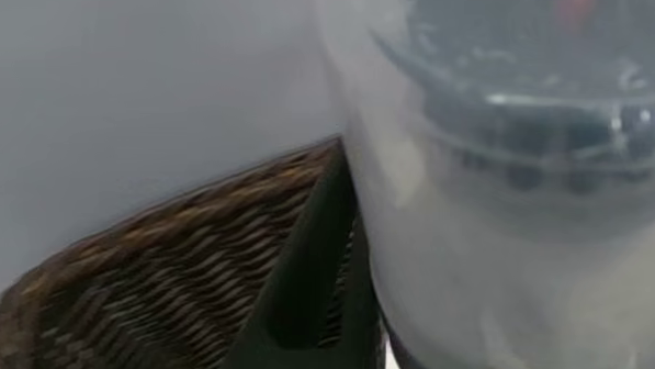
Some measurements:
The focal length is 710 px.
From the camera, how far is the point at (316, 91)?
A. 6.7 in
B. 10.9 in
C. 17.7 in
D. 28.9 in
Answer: B.
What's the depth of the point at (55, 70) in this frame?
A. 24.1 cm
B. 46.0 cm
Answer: A.
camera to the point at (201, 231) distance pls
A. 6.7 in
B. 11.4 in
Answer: B.
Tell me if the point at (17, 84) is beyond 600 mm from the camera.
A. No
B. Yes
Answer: A.
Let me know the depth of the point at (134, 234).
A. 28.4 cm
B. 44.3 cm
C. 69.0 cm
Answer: A.
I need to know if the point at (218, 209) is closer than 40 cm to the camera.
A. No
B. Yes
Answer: B.
